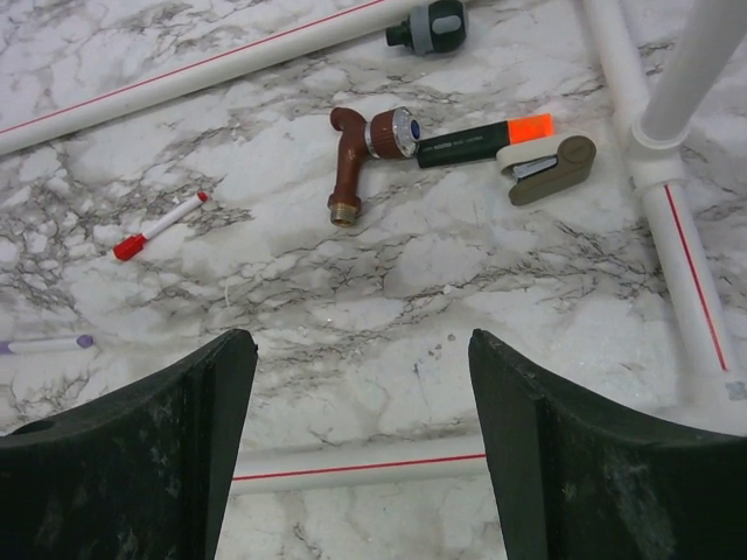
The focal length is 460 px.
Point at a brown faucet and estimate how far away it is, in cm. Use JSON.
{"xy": [390, 137], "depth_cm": 34.6}
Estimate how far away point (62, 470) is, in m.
0.061
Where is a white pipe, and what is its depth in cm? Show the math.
Position in the image: (447, 457)
Edges: (357, 448), (359, 484)
Span in the image = √((359 − 357)² + (484 − 448)²) = 36 px
Actual span ≈ 2.5 cm
Distance from the camera = focal length × actual span ÷ span in the image = 460 × 2.5 ÷ 36 = 31.9 cm
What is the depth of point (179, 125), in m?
0.464
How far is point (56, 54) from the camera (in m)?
0.546
